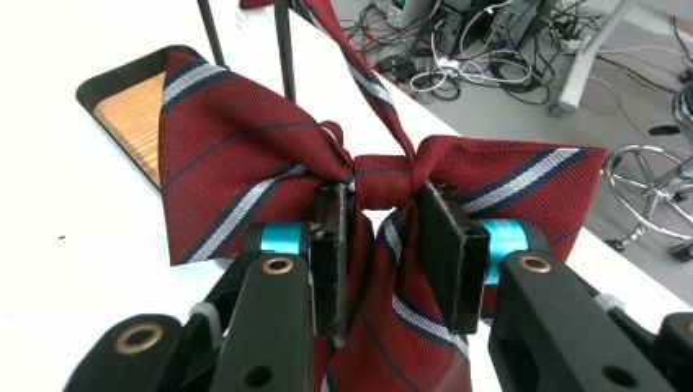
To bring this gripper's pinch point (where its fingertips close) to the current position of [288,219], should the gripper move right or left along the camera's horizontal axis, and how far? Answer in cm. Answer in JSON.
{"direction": "left", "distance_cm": 2.6}

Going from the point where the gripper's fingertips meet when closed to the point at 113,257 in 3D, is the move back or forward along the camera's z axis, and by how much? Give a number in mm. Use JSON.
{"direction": "forward", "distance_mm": 122}

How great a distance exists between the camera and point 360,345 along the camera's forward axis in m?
0.112

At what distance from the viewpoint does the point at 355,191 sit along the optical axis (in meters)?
0.102

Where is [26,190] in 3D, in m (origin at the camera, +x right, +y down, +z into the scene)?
(-0.229, -0.003, 0.252)

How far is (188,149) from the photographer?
10.0 cm

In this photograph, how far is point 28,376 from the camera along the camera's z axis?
0.195 m

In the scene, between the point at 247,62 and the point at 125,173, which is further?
the point at 247,62

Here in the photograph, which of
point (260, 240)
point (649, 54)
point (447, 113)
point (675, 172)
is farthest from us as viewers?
point (649, 54)

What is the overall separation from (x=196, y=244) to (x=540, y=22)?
1676mm

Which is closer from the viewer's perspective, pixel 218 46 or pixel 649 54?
pixel 218 46

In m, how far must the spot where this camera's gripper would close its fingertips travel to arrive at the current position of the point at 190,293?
0.169

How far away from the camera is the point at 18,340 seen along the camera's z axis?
20.4 cm

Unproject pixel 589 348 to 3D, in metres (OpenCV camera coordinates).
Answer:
(0.034, 0.021, 0.049)

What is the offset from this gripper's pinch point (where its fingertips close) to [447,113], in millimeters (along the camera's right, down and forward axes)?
(355, -304, 1177)

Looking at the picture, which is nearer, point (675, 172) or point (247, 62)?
point (247, 62)

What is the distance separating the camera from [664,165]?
1.168 metres

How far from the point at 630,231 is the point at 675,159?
0.885 ft

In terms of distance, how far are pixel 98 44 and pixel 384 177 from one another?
14.64 inches

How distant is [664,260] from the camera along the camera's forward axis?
1.038 m

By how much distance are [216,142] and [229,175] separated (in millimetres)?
10

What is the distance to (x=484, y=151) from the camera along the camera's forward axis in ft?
0.310

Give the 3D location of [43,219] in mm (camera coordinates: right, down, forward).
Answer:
(-209, 17, 243)

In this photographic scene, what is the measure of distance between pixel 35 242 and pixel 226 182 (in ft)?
0.713

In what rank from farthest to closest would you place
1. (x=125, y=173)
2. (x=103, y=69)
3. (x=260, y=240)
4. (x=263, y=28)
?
1. (x=263, y=28)
2. (x=103, y=69)
3. (x=125, y=173)
4. (x=260, y=240)

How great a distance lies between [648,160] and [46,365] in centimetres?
154.1

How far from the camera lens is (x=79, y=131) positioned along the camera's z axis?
0.930 feet
